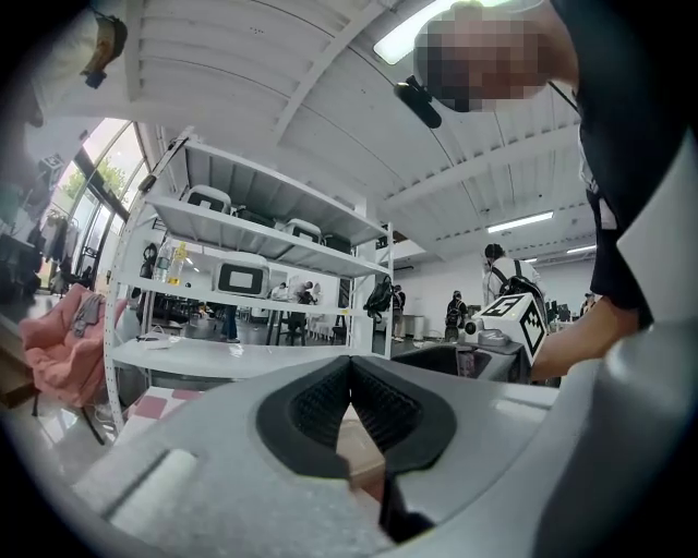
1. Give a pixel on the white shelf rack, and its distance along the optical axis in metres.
column 263, row 295, 0.90 meters
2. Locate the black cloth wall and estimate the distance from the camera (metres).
No black cloth wall in view, so I can't say.
